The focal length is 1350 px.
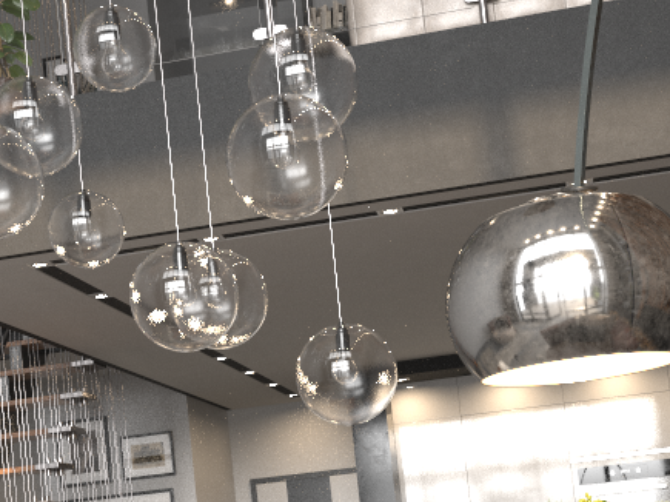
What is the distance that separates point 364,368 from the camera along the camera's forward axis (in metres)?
3.06

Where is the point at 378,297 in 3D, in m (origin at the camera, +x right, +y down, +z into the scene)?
(0.23, 0.25, 7.14)

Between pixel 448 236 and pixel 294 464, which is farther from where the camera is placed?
pixel 294 464

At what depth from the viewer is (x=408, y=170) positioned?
525 centimetres

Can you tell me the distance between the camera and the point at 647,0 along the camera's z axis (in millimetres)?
5219

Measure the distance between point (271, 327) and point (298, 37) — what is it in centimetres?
476

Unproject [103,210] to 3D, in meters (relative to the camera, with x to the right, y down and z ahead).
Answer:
(-0.56, -0.09, 3.30)

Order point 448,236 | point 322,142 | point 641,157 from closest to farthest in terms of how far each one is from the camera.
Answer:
point 322,142, point 641,157, point 448,236

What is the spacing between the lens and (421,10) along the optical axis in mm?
5450

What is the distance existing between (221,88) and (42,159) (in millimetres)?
2435

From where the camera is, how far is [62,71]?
567cm

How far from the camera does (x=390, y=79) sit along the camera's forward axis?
5333mm

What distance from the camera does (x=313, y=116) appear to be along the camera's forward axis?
2.62 metres

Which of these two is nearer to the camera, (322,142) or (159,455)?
(322,142)

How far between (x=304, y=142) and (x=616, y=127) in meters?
2.79

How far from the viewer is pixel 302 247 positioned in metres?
5.87

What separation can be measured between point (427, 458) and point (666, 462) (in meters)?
1.68

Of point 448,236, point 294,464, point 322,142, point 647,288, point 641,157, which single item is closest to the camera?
point 647,288

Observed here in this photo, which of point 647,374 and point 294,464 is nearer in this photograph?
point 647,374

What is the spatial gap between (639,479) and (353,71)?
7039mm

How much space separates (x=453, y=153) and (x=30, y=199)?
2.69 metres

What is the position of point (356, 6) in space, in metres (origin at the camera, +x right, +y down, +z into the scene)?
(0.08, -0.93, 5.50)

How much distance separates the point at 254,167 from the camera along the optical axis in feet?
8.53
